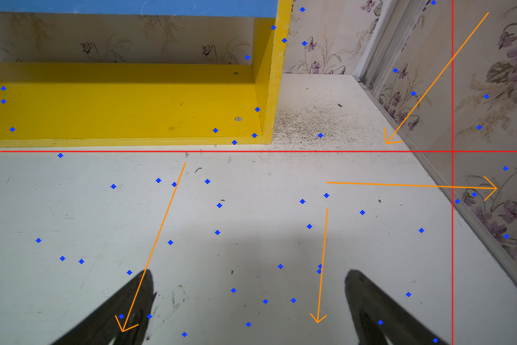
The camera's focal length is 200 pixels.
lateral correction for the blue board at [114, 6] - 99 mm left
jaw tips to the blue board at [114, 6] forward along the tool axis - 125 mm
